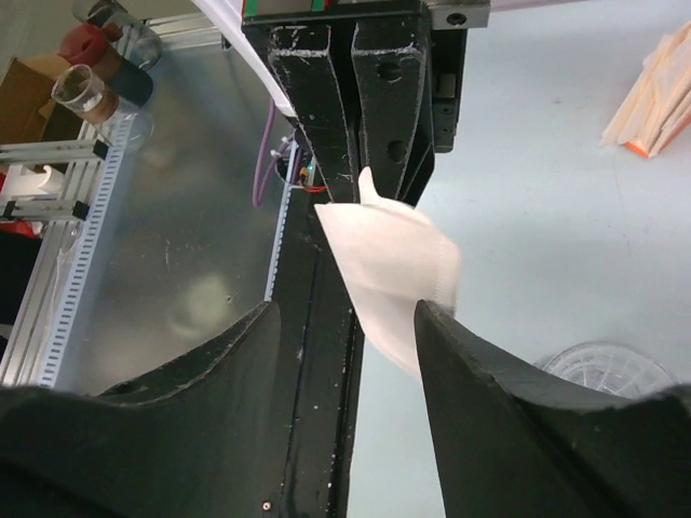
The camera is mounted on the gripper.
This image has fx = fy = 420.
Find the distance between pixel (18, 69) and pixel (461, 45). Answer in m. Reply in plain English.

As the crow flies, pixel (18, 69) to pixel (461, 45) is 1.462 meters.

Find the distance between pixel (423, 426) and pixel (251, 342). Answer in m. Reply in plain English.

As the crow flies, pixel (423, 426) to pixel (251, 342) is 0.445 meters.

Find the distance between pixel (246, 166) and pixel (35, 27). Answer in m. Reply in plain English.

As the crow flies, pixel (246, 166) to pixel (35, 27) is 1.421 meters.

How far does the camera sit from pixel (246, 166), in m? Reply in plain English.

Seen from the camera, pixel (246, 166) lies at a depth of 0.686 meters.

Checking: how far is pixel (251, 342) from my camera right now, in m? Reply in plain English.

Pixel (251, 342) has a depth from the camera of 0.104 meters.

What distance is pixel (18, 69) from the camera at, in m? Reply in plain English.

From where the picture was taken, pixel (18, 69) is about 1.164 meters away.

